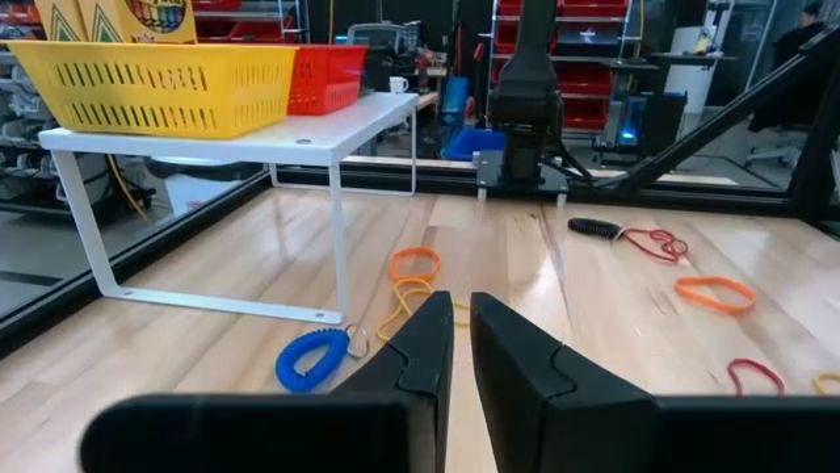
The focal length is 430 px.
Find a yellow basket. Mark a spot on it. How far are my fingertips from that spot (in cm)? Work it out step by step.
Where the fingertips would meet: at (462, 314), depth ≈ 11.0 cm
Yellow basket: at (190, 91), depth ≈ 25.6 cm
Forward = object depth − fingertip depth = 25.6 − 11.0 = 14.6 cm
Right of the fingertips ≈ -15.1 cm
Down from the fingertips ≈ -10.9 cm
Distance = √(forward² + right² + down²) = √(14.6² + (-15.1)² + (-10.9)²) = 23.7 cm
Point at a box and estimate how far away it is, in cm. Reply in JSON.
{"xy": [68, 28], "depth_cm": 26.8}
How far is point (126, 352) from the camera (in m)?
0.292
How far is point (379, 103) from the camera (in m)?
0.457
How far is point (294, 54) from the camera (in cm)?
34.0
